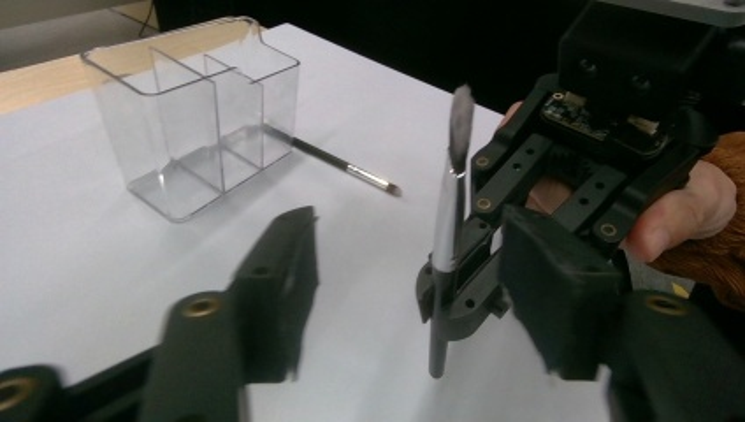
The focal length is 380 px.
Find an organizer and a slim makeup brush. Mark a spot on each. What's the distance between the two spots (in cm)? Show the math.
Organizer: at (195, 90), depth ~ 22.0 cm
Slim makeup brush: at (445, 250), depth ~ 10.3 cm
Offset in the image plane ~ 14.6 cm
Depth offset = 22.0 - 10.3 = 11.7 cm
Straight-line distance = sqrt(offset in the image plane**2 + depth offset**2) = sqrt(14.6**2 + 11.7**2) = 18.7 cm
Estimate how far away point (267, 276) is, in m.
0.067
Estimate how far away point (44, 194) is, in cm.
26.1
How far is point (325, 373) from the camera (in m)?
0.216
